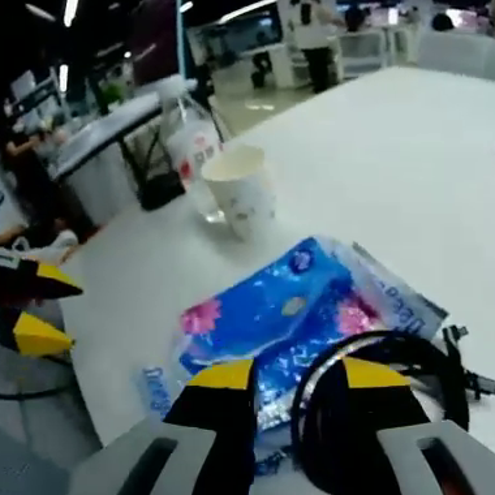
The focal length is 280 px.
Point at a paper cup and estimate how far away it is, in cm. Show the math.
Pixel: (244, 163)
Edges: (217, 205), (268, 177)
Span in pixels = √((268 − 217)² + (205 − 177)²) = 58 px
Physical span ≈ 5.4 cm
Depth = focal length × physical span / span in pixels = 280 × 5.4 / 58 = 26.1 cm
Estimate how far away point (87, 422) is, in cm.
16.0
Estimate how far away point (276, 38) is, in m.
3.495
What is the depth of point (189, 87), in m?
0.379
